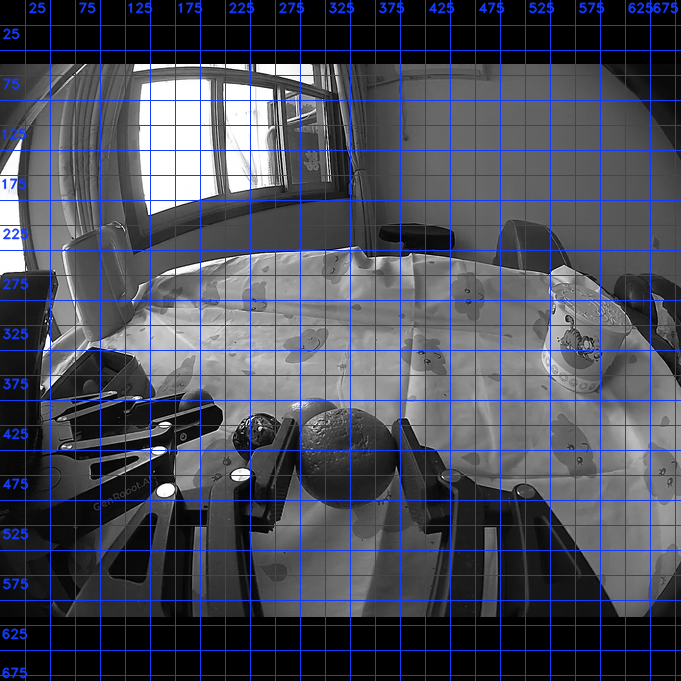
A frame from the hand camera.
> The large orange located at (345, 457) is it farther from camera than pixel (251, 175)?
No
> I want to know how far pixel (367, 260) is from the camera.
341 millimeters, roughly.
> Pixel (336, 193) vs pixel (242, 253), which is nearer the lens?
Pixel (242, 253) is closest.
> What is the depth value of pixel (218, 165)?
Pixel (218, 165) sits about 1059 millimeters away.
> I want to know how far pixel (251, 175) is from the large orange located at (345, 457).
Around 1826 millimeters, point to point.
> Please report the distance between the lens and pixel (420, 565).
About 101 millimeters from the camera.
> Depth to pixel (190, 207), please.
1031 millimeters, roughly.
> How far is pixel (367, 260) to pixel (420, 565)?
About 341 millimeters apart.
